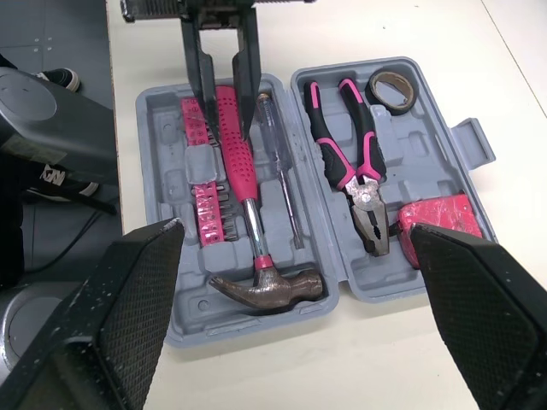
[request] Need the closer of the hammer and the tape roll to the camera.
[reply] The hammer
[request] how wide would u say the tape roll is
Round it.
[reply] 4 centimetres
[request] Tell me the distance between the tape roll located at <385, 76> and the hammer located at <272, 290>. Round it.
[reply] 22 centimetres
